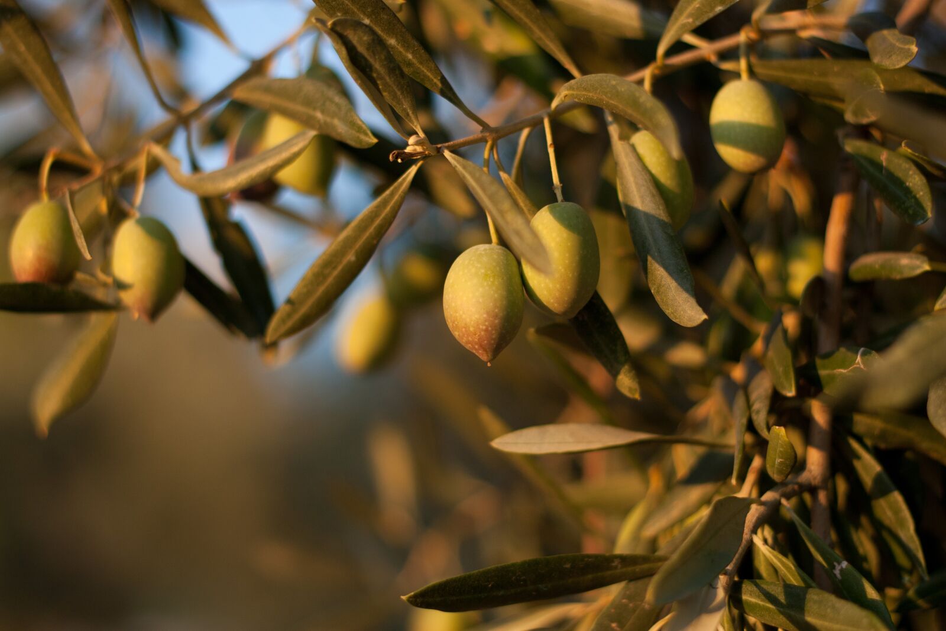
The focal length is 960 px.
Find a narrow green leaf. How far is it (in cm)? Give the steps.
Position in the image: (533, 581)
Endpoints: (406, 600), (661, 560)
Size in pixels = √((661 - 406)² + (600 - 560)²) = 258 px
Actual size ≈ 5.3 cm
Depth = focal length · actual size / size in pixels = 960 · 5.3 / 258 = 19.7 cm
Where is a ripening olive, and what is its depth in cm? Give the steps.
Position in the image: (483, 300)
Endpoints: (483, 361), (485, 245)
Size in pixels = √((485 - 483)² + (361 - 245)²) = 116 px
Actual size ≈ 2.2 cm
Depth = focal length · actual size / size in pixels = 960 · 2.2 / 116 = 18.2 cm
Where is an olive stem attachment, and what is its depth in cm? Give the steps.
Position in the image: (553, 159)
Endpoints: (546, 116), (559, 200)
Size in pixels = √((559 - 546)² + (200 - 116)²) = 85 px
Actual size ≈ 1.7 cm
Depth = focal length · actual size / size in pixels = 960 · 1.7 / 85 = 19.2 cm
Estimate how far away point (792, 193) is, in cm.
29.2
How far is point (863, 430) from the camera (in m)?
0.22
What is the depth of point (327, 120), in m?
0.20
